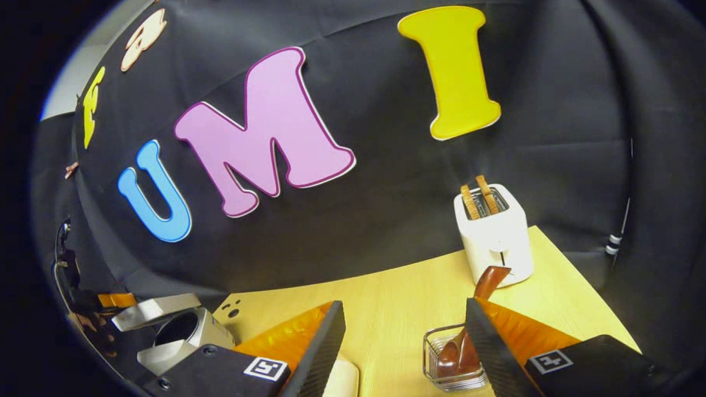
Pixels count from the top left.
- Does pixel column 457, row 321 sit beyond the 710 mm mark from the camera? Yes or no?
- No.
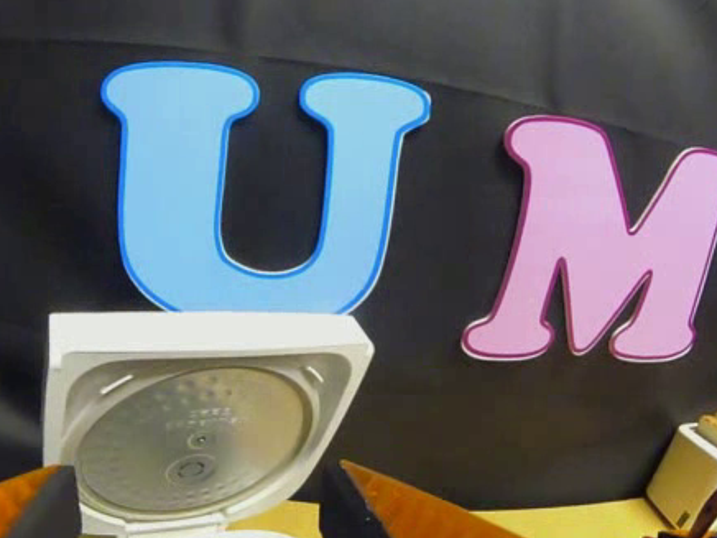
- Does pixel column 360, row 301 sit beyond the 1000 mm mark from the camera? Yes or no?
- No.
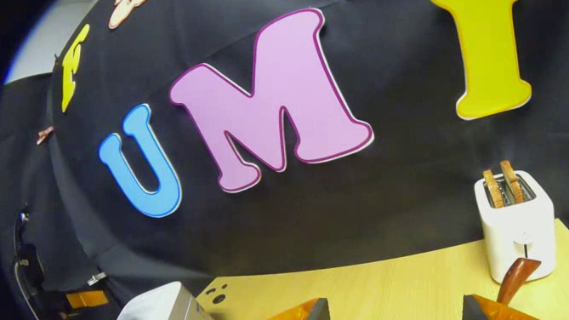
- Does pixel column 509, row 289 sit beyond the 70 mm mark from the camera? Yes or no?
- Yes.
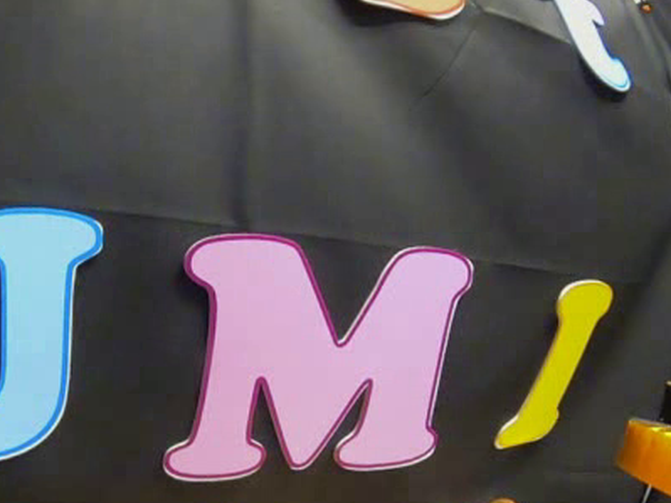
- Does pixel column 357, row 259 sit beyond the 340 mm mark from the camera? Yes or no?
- Yes.
